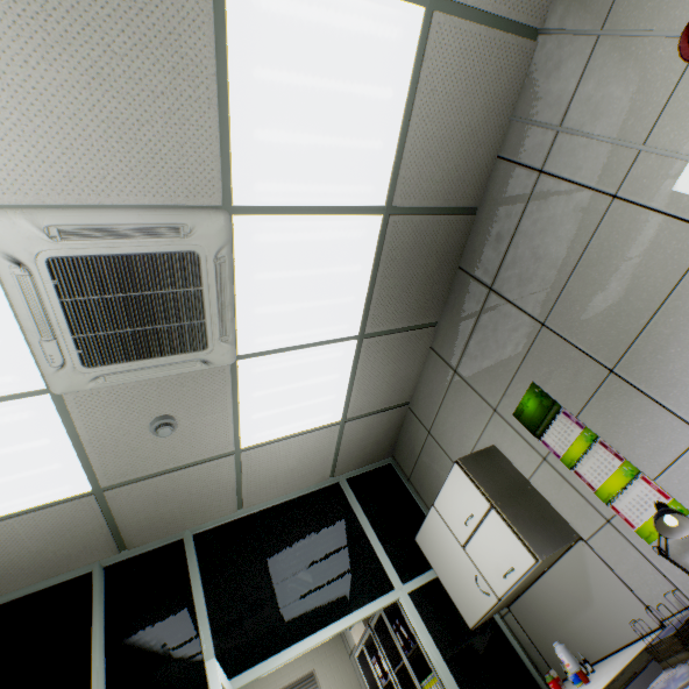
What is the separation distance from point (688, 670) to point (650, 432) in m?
1.02

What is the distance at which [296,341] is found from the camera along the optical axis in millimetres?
2713

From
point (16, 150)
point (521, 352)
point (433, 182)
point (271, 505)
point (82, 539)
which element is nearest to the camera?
point (16, 150)

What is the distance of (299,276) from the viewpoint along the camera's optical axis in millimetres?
2405

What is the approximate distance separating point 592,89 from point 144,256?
2479mm

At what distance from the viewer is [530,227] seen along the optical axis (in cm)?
242

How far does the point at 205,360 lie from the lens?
2369mm

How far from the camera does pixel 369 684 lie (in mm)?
4727

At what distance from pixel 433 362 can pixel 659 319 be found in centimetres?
181

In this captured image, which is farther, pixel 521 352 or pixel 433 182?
pixel 521 352

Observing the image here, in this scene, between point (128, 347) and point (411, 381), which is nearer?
point (128, 347)

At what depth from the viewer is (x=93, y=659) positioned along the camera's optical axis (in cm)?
265

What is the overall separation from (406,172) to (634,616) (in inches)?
119

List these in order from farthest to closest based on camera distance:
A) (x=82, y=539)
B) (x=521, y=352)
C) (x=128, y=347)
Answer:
(x=82, y=539)
(x=521, y=352)
(x=128, y=347)

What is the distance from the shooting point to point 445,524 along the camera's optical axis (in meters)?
3.03

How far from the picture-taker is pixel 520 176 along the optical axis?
2421 mm

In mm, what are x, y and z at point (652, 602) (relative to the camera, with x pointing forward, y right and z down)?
(2097, 1769, 1482)

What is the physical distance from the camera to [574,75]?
2.05 m

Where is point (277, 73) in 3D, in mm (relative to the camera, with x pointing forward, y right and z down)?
(1723, -304, -1233)

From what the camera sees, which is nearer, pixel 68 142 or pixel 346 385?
pixel 68 142

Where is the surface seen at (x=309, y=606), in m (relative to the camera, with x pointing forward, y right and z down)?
(3.12, -0.30, 2.22)

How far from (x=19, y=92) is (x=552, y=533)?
3512 mm

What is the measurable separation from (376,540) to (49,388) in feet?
9.86
